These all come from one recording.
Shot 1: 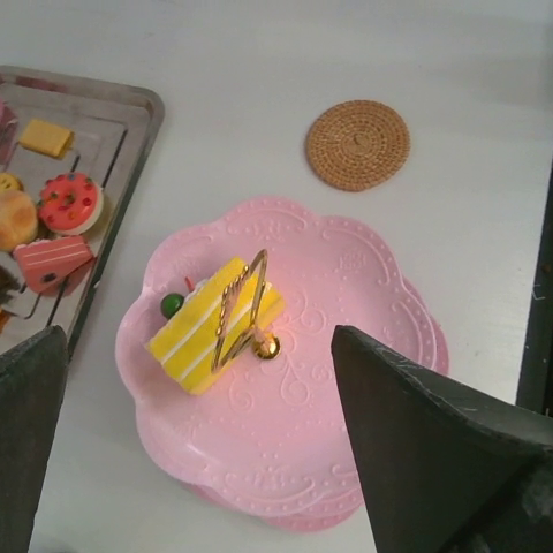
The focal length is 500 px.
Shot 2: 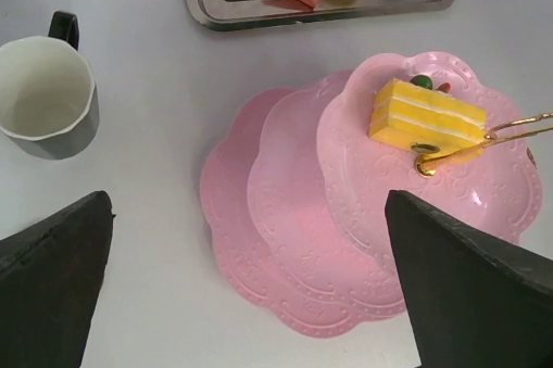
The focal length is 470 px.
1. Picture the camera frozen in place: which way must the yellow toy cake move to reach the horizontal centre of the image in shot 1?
right
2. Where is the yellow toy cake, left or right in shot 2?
right
